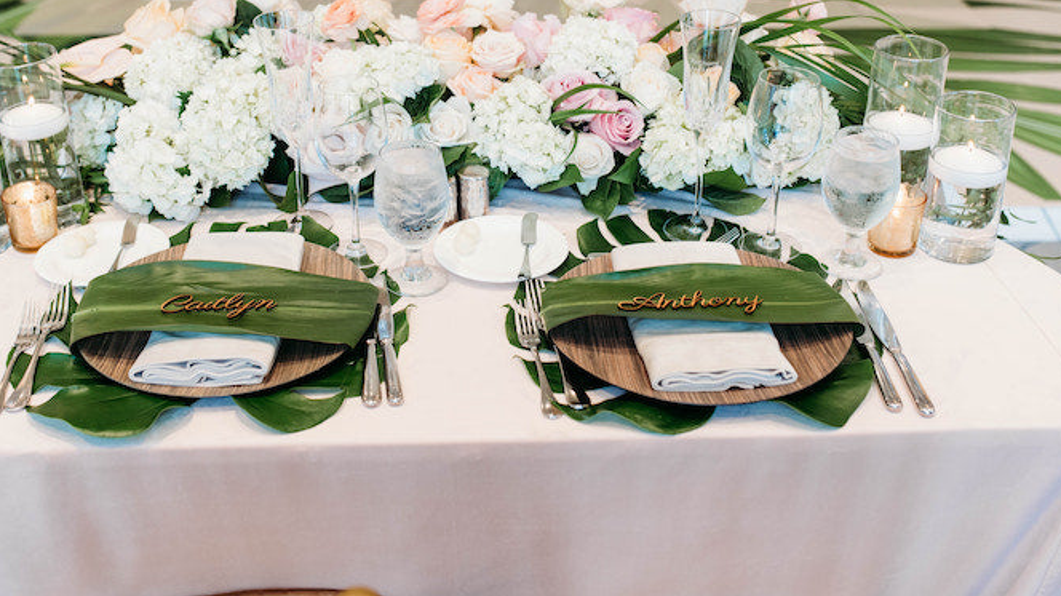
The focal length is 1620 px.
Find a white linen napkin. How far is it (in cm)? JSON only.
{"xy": [699, 337], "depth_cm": 162.4}
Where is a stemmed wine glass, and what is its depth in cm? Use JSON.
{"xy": [703, 95], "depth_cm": 181.9}
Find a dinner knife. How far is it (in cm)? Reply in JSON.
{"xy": [892, 345], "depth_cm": 166.0}
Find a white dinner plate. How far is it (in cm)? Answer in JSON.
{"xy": [96, 253], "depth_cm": 185.0}
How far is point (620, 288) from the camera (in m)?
1.68
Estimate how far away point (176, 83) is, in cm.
198.3
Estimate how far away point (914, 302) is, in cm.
175.5
